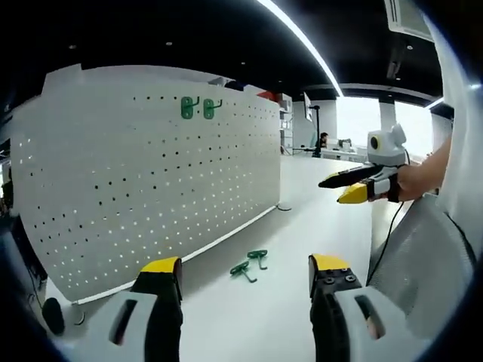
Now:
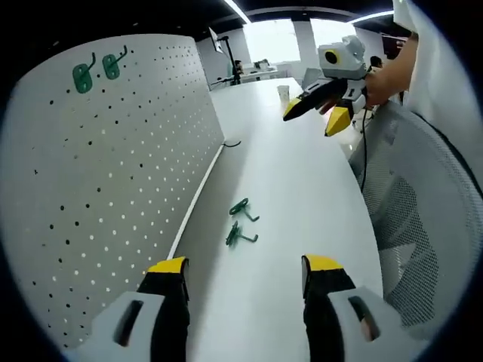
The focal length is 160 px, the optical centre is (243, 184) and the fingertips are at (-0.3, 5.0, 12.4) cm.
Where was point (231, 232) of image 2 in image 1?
[239, 266]
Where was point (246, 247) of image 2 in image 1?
[244, 283]
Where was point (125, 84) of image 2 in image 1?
[215, 126]
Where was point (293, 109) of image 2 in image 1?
[329, 180]
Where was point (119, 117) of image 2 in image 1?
[202, 147]
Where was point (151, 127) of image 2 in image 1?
[222, 165]
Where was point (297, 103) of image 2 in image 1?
[334, 176]
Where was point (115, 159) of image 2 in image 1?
[178, 175]
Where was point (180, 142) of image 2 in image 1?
[240, 187]
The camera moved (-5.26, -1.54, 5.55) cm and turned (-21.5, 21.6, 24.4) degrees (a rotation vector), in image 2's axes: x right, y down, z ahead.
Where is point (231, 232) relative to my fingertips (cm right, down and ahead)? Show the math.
In image 1: (239, 266)
Lens distortion: too large to triangulate
Estimated depth ≈ 24.9 cm
Right of the camera ≈ -1.9 cm
Down from the camera ≈ 7.8 cm
From the fingertips = (right, down, depth) - fingertips = (-1.9, 7.8, 24.9) - (-0.3, 5.0, 12.4) = (-1.6, 2.8, 12.5) cm
If I closed now, would that point be between the fingertips? no
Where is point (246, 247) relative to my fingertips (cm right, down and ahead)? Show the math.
In image 1: (244, 283)
Lens distortion: too large to triangulate
Estimated depth ≈ 24.1 cm
Right of the camera ≈ 0.4 cm
Down from the camera ≈ 10.1 cm
From the fingertips = (right, down, depth) - fingertips = (0.4, 10.1, 24.1) - (-0.3, 5.0, 12.4) = (0.7, 5.1, 11.7) cm
If I closed now, would that point be between the fingertips? no
